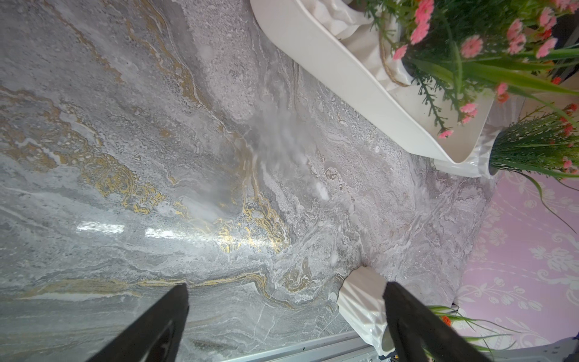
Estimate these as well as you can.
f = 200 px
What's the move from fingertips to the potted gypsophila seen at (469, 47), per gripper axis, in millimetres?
116 mm to the right, then 99 mm up, then 88 mm forward
